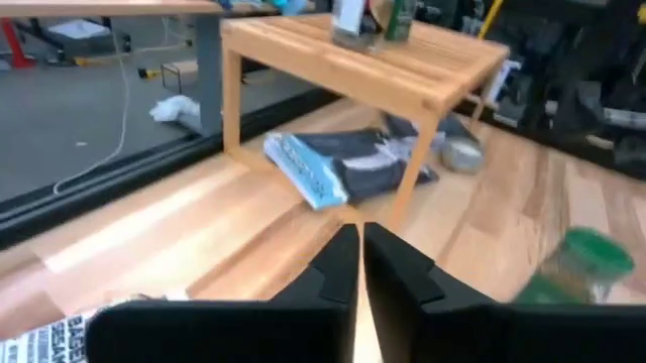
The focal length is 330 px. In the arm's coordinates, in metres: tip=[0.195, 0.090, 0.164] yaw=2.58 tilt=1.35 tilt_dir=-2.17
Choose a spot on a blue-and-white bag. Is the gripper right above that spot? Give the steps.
Blue-and-white bag: pixel (343, 165)
Spot straight below the gripper: below the image
Offset right in the image ≈ 0.036 m
Offset up in the image ≈ 0.310 m
Image right, in the arm's axes = (cos(yaw), sin(yaw)) = (cos(2.58), sin(2.58)) = (-0.846, 0.533)
Image up, in the arm's axes = (-sin(yaw), cos(yaw)) = (-0.533, -0.846)
Move = offset right × image right + offset up × image up = 0.036 × (-0.846, 0.533) + 0.310 × (-0.533, -0.846) = (-0.196, -0.243) m
New position = tip + move = (0.195, 0.090) + (-0.196, -0.243) = (-0.001, -0.153) m
Length of the move = √((-0.196)² + (-0.243)²) = 0.312 m
Lined up (within 0.02 m)? 0.312 ≥ 0.02, so no
